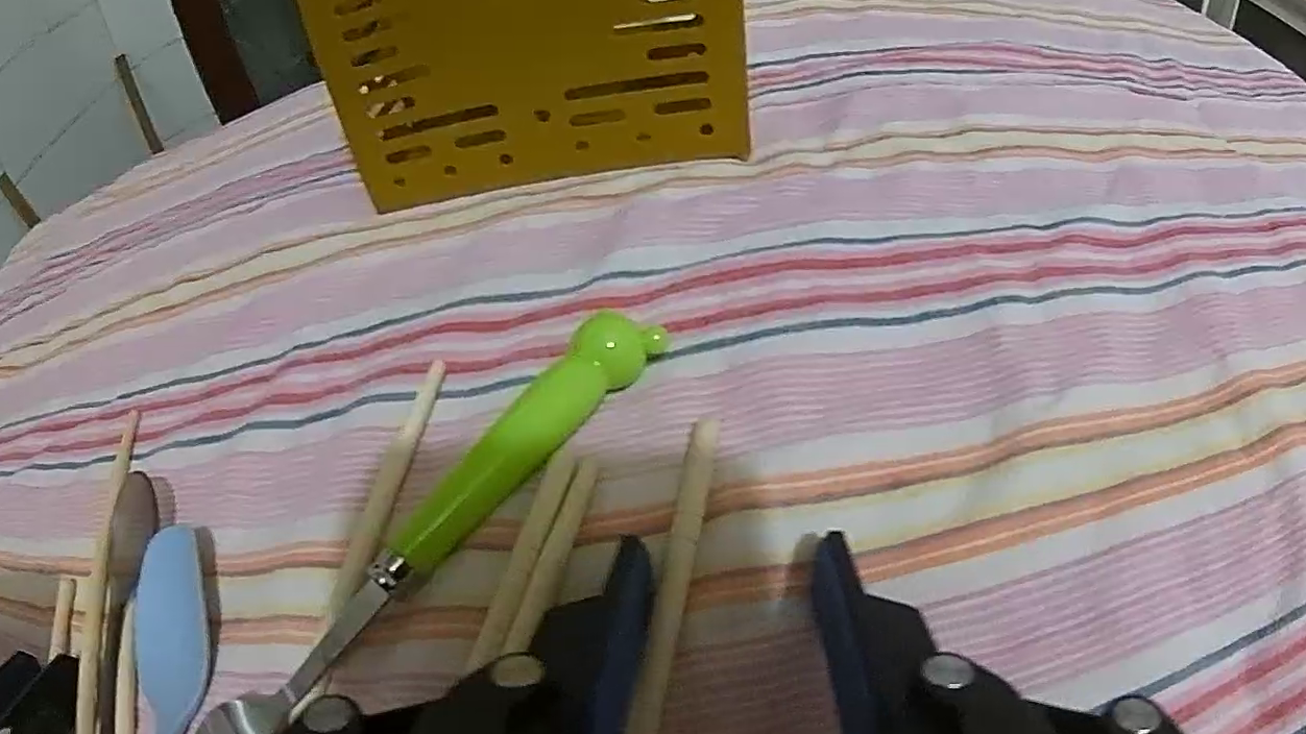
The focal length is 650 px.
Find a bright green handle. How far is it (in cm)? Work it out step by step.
Pixel: (607, 356)
Opposite edges: (500, 416), (546, 459)
Size in pixels = √((546 − 500)² + (459 − 416)²) = 63 px
Real size ≈ 1.4 cm
Distance = focal length × real size / size in pixels = 650 × 1.4 / 63 = 14.4 cm
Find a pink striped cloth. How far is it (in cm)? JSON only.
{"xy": [1134, 374], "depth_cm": 14.7}
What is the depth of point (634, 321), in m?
0.168
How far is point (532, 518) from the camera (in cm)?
13.3
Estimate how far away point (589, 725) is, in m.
0.068
